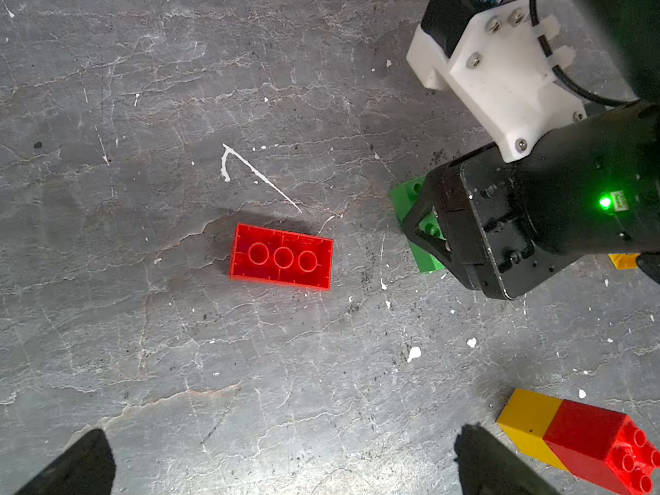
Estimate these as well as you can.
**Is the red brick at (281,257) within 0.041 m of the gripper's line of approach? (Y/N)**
Y

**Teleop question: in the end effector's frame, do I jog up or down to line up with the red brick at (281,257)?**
down

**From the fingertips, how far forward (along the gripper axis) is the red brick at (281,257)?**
142 mm

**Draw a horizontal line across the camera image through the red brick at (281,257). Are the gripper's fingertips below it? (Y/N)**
Y

